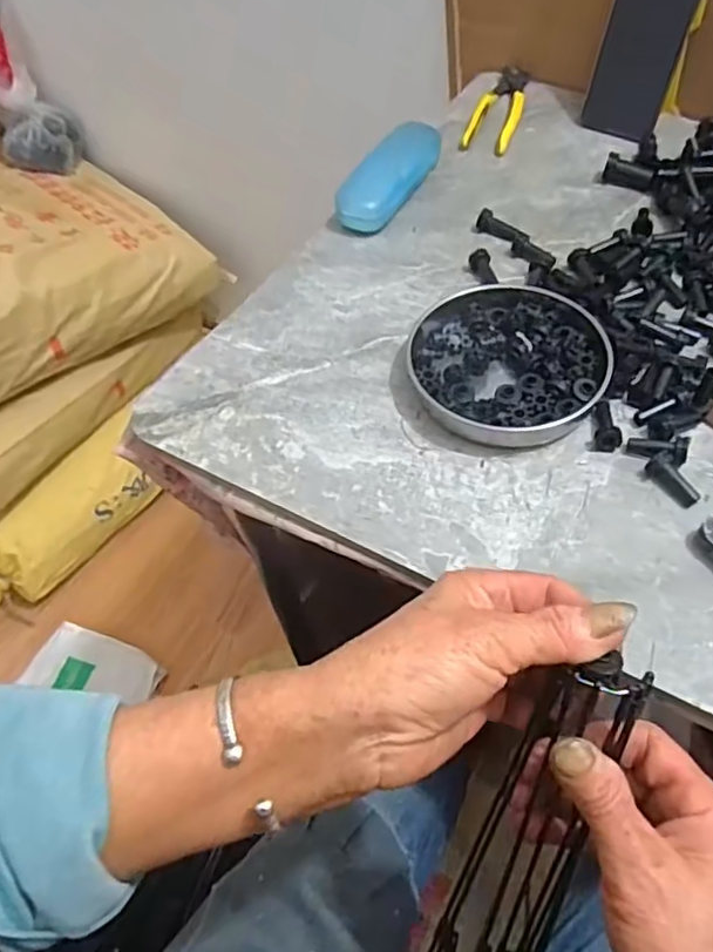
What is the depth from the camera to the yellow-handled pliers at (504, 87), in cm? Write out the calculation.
Edges: (505, 67), (467, 149)
True size across the line of sight ≈ 9.5 cm
Size in the image = √((505 - 467)² + (149 - 67)²) = 90 px
Focal length ≈ 680 px
Depth = focal length · true size / size in the image = 680 · 9.5 / 90 = 71.8 cm
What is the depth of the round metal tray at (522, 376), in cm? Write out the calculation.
Edges: (406, 366), (614, 366)
True size across the line of sight ≈ 14.8 cm
Size in the image = 614 - 406 = 208 px
Depth = focal length · true size / size in the image = 680 · 14.8 / 208 = 48.4 cm
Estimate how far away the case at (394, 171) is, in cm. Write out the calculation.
Edges: (429, 125), (342, 228)
True size across the line of sight ≈ 12.2 cm
Size in the image = √((429 - 342)² + (228 - 125)²) = 135 px
Depth = focal length · true size / size in the image = 680 · 12.2 / 135 = 61.5 cm
